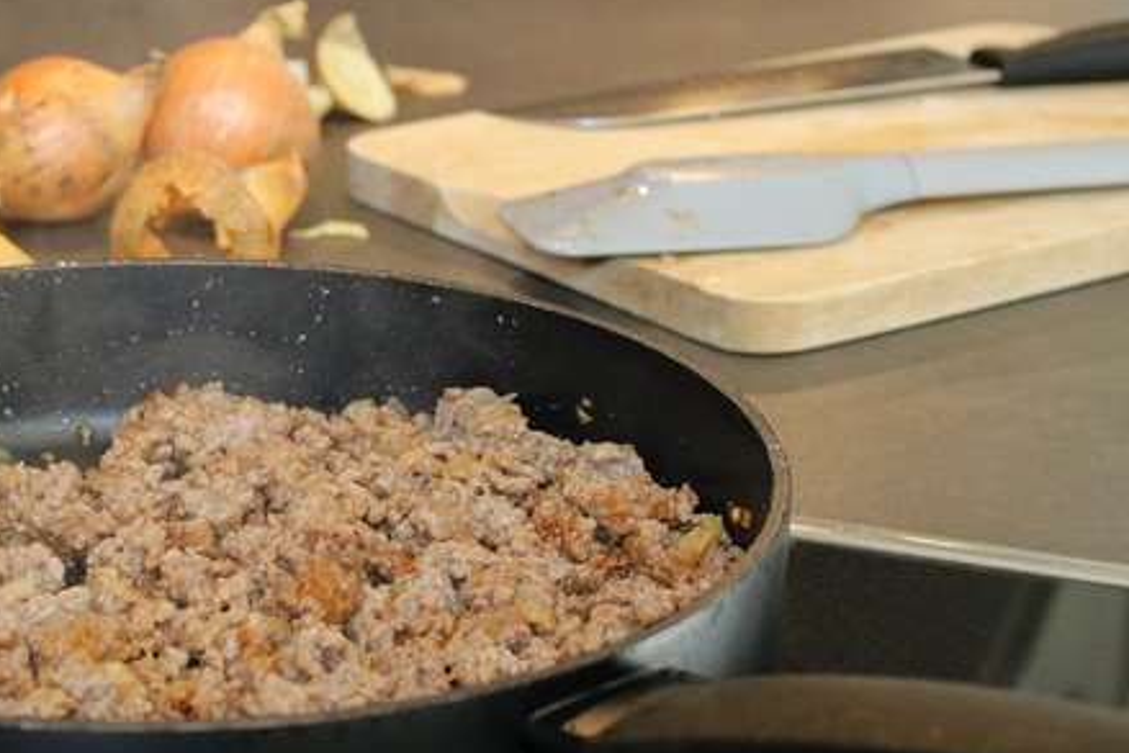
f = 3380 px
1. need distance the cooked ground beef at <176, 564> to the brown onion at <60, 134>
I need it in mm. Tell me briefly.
My estimate is 295 mm.
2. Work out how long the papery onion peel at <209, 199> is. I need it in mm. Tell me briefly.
I'd put the papery onion peel at <209, 199> at 58 mm.
